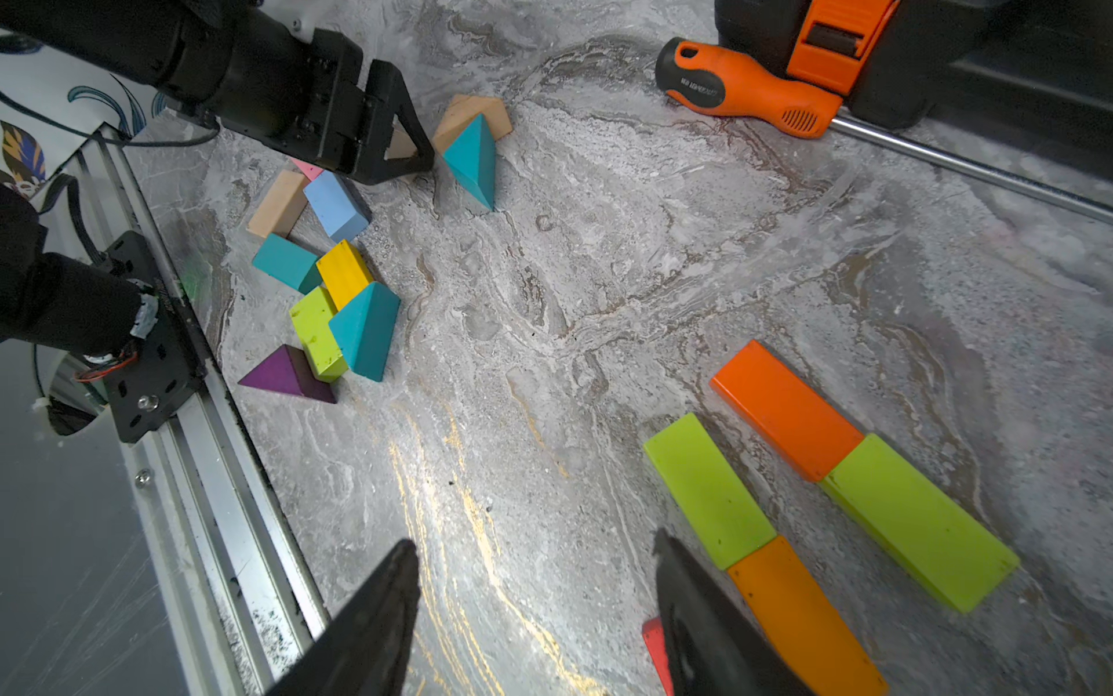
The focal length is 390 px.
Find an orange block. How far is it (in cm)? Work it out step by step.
Position in the image: (778, 404)
Edge pixels: (761, 435), (808, 387)
Span in the image = √((808 - 761)² + (435 - 387)²) = 67 px
True span ≈ 3.0 cm
Distance from the camera = focal length × true span / span in the image = 390 × 3.0 / 67 = 17.5 cm
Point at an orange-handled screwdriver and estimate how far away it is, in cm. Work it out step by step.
Position in the image: (713, 78)
Edge pixels: (656, 64), (834, 116)
Span in the image = √((834 - 656)² + (116 - 64)²) = 185 px
True span ≈ 10.7 cm
Distance from the camera = focal length × true span / span in the image = 390 × 10.7 / 185 = 22.6 cm
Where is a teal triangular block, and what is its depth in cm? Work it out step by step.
Position in the image: (361, 325)
Edge pixels: (351, 369), (371, 283)
Span in the image = √((371 - 351)² + (369 - 283)²) = 88 px
True span ≈ 5.3 cm
Distance from the camera = focal length × true span / span in the image = 390 × 5.3 / 88 = 23.5 cm
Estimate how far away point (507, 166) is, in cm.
28.9
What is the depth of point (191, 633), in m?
0.237
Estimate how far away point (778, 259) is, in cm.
22.0
